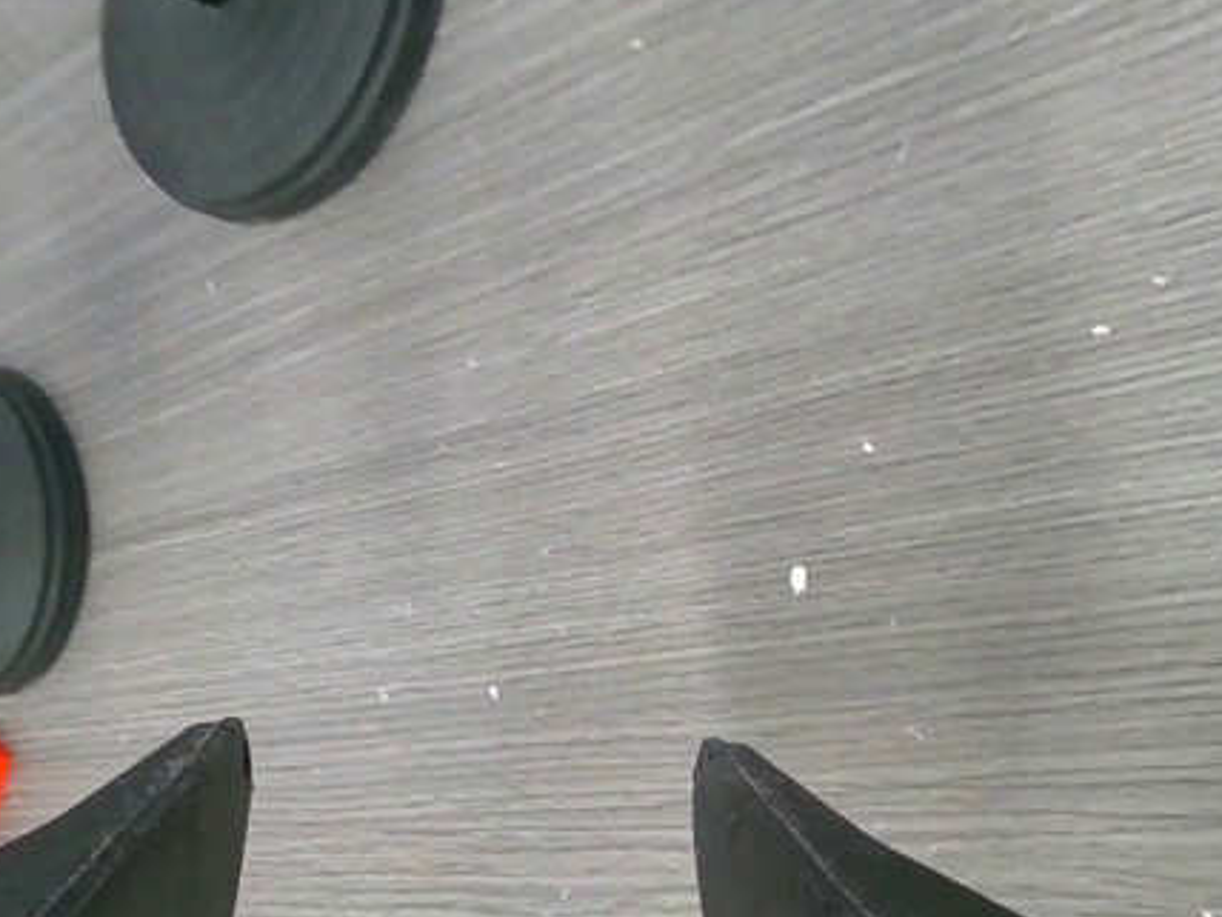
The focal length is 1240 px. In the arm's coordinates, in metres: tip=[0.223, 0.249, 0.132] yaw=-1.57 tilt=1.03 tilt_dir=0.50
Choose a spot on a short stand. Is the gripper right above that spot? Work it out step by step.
Short stand: pixel (264, 32)
Going straight down, the gripper lands at: (847, 703)
Gap right in the picture ≈ -0.141 m
Gap up in the picture ≈ 0.159 m
Picture right, in the arm's axes = (cos(yaw), sin(yaw)) = (cos(-1.57), sin(-1.57)) = (0.001, -1.000)
Picture up, in the arm's axes = (-sin(yaw), cos(yaw)) = (1.000, 0.001)
Move = gap right * picture right + gap up * picture up = -0.141 * (0.001, -1.000) + 0.159 * (1.000, 0.001) = (0.159, 0.141) m
Goal = tip + move = (0.223, 0.249) + (0.159, 0.141) = (0.382, 0.390) m
Length of the move = sqrt(0.159^2 + 0.141^2) = 0.213 m
Lined up (within 0.02 m)? 0.213 >= 0.02, so no
